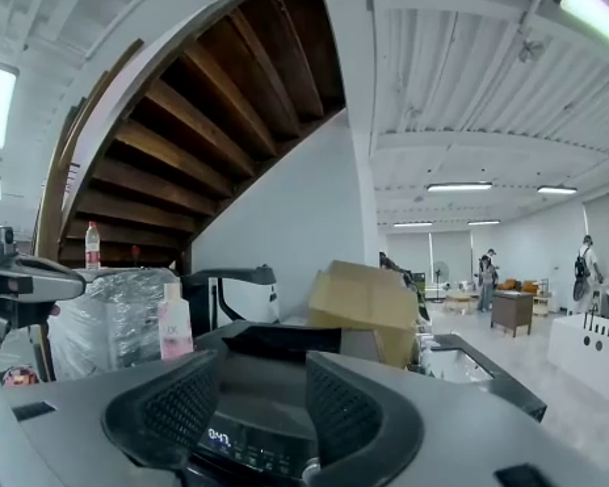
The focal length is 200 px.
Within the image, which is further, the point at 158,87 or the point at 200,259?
the point at 200,259

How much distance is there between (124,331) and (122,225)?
1170mm

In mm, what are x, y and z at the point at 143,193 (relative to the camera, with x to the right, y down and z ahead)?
(-1080, -360, 1065)

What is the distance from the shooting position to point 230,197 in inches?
69.46

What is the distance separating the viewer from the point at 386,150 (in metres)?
2.20

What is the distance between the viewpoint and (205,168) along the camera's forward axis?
136.3 cm

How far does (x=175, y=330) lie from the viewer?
0.30 m

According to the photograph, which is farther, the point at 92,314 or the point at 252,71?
the point at 252,71

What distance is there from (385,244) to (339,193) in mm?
4355

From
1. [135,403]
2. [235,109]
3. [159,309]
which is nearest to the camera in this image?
[135,403]

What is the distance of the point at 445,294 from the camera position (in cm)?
551.9

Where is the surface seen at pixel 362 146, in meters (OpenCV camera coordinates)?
(0.657, -1.050, 2.063)

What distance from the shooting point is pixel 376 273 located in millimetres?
1506

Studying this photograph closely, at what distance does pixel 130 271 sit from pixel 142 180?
0.79 meters

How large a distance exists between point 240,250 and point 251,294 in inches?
26.54

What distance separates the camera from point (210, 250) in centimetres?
187.7

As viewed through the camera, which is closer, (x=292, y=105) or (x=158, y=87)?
(x=158, y=87)

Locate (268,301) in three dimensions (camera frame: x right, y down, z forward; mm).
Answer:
(-253, 417, 1370)

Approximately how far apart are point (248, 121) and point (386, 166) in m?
2.39

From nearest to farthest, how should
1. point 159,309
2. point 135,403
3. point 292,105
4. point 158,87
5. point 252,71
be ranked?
1. point 135,403
2. point 159,309
3. point 158,87
4. point 252,71
5. point 292,105

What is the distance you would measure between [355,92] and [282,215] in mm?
1155

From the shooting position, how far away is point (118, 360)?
0.47 meters

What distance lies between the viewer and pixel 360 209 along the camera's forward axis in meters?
1.68
